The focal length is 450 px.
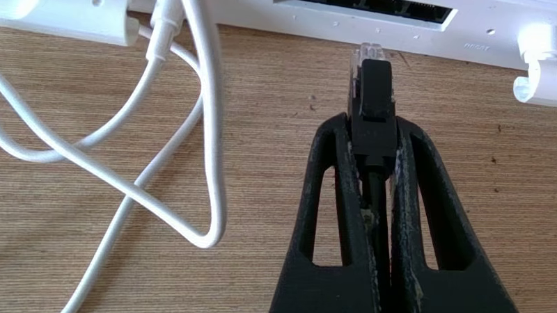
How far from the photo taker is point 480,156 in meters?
0.139

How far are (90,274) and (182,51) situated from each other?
69 millimetres

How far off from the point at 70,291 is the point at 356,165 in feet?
0.263

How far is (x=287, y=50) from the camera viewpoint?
151mm

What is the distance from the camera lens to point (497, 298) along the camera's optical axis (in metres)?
0.072

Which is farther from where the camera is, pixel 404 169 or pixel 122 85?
pixel 122 85

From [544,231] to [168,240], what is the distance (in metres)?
0.110

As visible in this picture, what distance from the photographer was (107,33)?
4.79 inches

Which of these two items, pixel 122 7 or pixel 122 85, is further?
pixel 122 85

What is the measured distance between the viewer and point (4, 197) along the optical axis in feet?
0.431

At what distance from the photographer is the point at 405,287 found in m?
0.077

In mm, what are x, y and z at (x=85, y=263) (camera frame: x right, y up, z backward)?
(-50, -28, -125)

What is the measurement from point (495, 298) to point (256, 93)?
0.310ft

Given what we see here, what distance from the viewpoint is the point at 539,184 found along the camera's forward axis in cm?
13.6

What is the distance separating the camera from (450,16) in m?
0.130

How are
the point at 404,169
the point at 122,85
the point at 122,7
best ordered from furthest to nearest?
1. the point at 122,85
2. the point at 122,7
3. the point at 404,169

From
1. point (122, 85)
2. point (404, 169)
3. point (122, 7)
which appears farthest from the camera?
point (122, 85)

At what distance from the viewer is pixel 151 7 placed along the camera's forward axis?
0.477 feet

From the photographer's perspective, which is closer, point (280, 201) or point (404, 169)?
point (404, 169)

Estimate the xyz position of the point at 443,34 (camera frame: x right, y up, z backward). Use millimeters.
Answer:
(52, 38, -138)

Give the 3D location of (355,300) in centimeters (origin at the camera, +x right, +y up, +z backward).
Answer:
(1.3, -2.4, -7.4)

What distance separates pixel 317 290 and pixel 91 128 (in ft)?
0.302

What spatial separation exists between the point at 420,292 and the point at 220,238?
64mm
